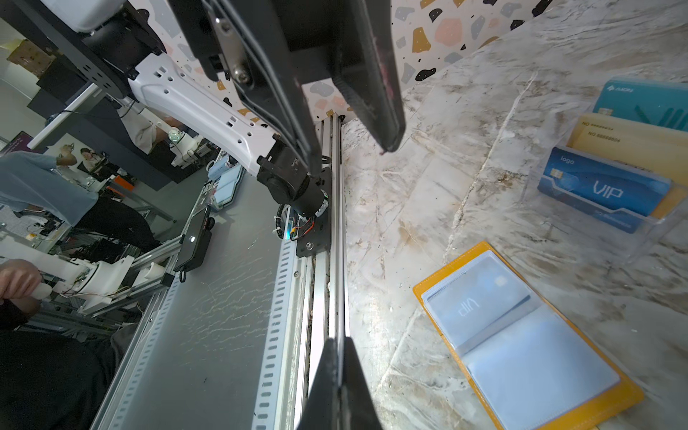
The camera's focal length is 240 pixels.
the spot at pixel (423, 212) compared to the pale card @ (475, 299), nearer	The pale card @ (475, 299)
estimated 3D distance, the dark blue card @ (603, 188) to the pale card @ (475, 299)	155 mm
the spot at pixel (577, 125) camera distance	251 mm
viewer distance to the dark blue card @ (603, 188)	230 mm
camera-nearest of the spot at pixel (588, 318) and the spot at pixel (158, 274)	The spot at pixel (588, 318)
the spot at pixel (192, 288) behind the spot at pixel (443, 191) (depth)	204 mm
camera depth of the spot at pixel (539, 192)	288 mm
measured distance the spot at pixel (443, 191) to the spot at pixel (588, 318)	199 mm
